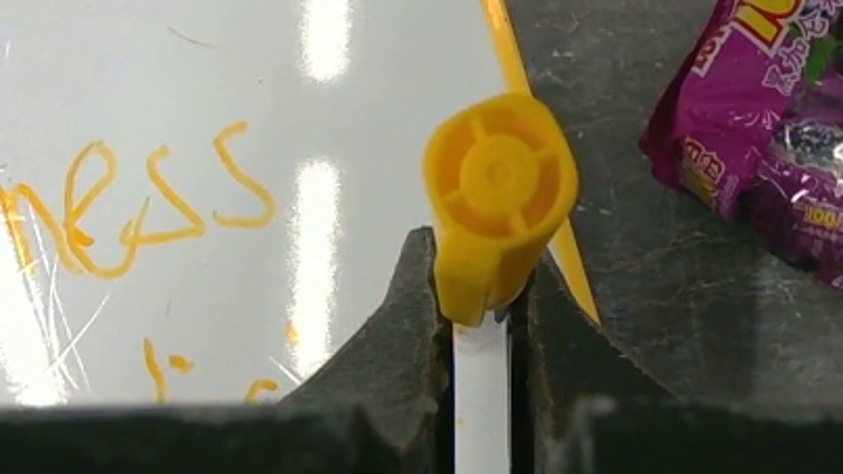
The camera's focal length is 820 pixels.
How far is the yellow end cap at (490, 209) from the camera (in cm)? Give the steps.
True span ≈ 1.3 cm
Endpoints: (435, 215), (574, 201)
Span in pixels = sqrt((574 - 435)^2 + (215 - 201)^2) = 140 px
Depth = focal length * true span / span in pixels = 820 * 1.3 / 140 = 7.6 cm
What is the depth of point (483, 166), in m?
0.071
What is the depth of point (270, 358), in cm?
22.5
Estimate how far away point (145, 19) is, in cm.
21.0
